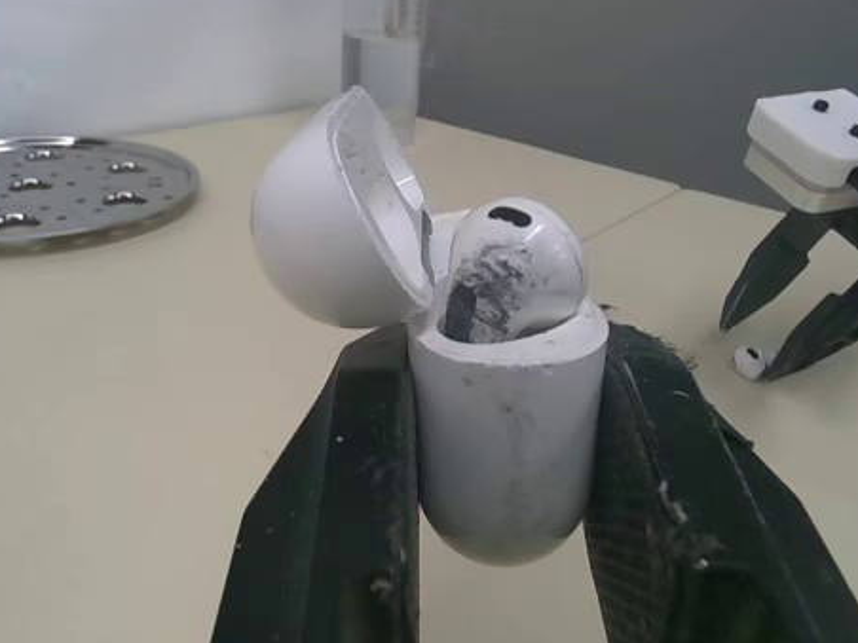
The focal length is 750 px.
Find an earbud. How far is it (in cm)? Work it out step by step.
Position in the image: (517, 270)
Edge pixels: (513, 198), (513, 338)
Apparent size = 338 - 198 = 140 px
True size ~ 1.5 cm
Depth = focal length * true size / apparent size = 750 * 1.5 / 140 = 8.0 cm
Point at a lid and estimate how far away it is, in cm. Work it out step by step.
Position in the image: (340, 224)
Edge pixels: (296, 134), (388, 324)
Apparent size = sqrt((388 - 296)**2 + (324 - 134)**2) = 211 px
True size ~ 2.1 cm
Depth = focal length * true size / apparent size = 750 * 2.1 / 211 = 7.5 cm
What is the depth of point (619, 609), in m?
0.072
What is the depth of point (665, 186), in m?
0.634
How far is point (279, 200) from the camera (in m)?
0.073
